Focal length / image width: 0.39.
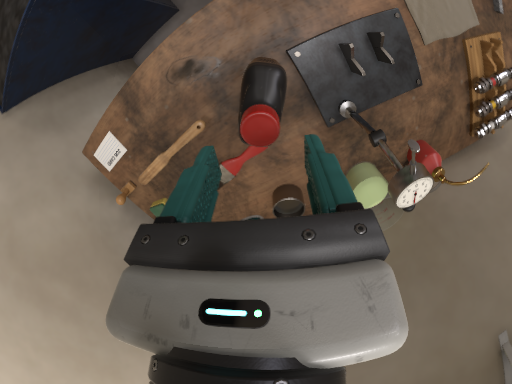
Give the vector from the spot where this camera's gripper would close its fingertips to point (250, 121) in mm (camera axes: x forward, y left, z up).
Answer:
(27, 8, 37)

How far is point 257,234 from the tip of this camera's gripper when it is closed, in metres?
0.10

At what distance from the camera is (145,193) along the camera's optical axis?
0.56m

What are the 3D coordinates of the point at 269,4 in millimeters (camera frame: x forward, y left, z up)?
(244, -24, 333)

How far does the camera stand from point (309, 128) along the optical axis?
410 millimetres

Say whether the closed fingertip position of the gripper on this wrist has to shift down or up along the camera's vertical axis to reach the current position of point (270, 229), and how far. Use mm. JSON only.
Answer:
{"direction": "down", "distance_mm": 41}

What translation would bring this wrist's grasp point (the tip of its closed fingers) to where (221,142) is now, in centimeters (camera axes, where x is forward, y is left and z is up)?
(29.1, 8.2, 8.5)

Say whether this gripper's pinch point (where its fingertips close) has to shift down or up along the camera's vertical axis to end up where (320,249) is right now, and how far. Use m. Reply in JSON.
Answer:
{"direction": "down", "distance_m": 0.045}

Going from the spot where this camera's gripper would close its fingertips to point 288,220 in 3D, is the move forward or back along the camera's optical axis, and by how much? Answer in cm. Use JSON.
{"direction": "back", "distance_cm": 8.4}

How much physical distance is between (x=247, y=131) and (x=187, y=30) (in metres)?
0.29

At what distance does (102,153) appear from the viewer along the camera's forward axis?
0.46 m

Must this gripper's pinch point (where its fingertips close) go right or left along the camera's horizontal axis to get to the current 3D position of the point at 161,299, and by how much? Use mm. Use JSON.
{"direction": "left", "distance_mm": 31}

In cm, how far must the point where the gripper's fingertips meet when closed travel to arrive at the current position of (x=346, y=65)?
30.2

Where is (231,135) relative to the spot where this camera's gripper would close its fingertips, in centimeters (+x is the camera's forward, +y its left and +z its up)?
(27.9, 5.8, 9.7)

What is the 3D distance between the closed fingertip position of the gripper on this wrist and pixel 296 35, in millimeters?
298

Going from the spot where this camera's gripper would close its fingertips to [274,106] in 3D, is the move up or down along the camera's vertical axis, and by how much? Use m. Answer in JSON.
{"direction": "up", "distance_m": 0.063}

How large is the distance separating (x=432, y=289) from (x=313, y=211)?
42.5cm

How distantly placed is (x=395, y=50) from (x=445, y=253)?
1.470 ft

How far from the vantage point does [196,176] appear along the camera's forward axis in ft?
0.38

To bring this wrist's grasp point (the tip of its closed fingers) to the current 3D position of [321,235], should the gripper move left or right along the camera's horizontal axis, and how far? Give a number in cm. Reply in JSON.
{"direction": "right", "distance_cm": 1.7}
